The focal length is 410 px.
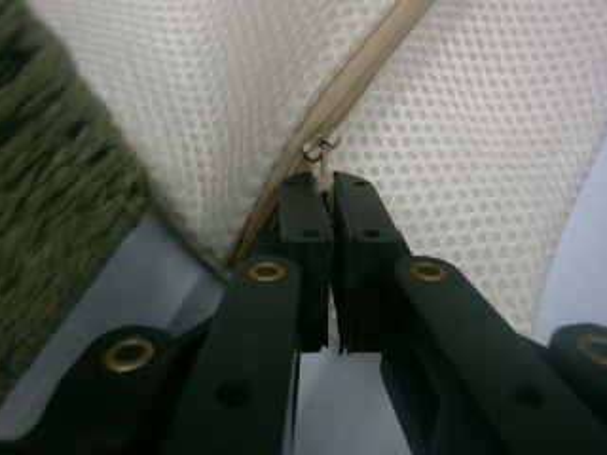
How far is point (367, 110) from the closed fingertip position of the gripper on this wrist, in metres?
0.035

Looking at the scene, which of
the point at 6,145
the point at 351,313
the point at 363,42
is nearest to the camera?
the point at 6,145

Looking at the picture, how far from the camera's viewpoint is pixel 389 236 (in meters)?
0.082

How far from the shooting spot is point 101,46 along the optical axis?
0.367 ft

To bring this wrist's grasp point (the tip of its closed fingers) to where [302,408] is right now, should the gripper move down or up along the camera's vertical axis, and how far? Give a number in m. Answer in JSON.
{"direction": "down", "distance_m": 0.052}

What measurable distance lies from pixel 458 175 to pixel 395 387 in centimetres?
6.5

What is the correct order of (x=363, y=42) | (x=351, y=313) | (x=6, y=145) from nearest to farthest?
(x=6, y=145) → (x=351, y=313) → (x=363, y=42)

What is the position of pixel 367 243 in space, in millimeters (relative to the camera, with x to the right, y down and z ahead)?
(12, 3, 80)

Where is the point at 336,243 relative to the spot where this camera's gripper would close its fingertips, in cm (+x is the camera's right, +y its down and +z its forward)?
(0.5, 0.8, -1.1)

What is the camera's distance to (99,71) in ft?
0.361

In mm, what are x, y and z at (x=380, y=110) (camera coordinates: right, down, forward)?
(22, -34, 120)

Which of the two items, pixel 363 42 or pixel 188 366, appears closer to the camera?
pixel 188 366

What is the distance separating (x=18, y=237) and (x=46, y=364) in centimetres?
4.6

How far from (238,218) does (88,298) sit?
0.155 feet

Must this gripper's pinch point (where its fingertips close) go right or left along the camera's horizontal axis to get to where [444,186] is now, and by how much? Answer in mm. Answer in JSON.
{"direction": "right", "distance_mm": 37}

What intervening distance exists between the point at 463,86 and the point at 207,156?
81 mm

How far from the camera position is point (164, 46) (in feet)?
0.382

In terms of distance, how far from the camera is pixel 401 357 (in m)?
0.076

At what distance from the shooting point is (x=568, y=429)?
0.046 meters

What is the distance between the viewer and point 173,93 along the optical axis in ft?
0.368

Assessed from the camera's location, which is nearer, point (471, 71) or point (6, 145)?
point (6, 145)

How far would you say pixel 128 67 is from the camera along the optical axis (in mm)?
112

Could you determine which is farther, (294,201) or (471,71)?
(471,71)

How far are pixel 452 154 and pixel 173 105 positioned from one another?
0.080 meters

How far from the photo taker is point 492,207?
4.49 inches

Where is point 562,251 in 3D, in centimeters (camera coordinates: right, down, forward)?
(8.1, 0.7, 12.9)

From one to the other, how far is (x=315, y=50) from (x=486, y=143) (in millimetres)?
57
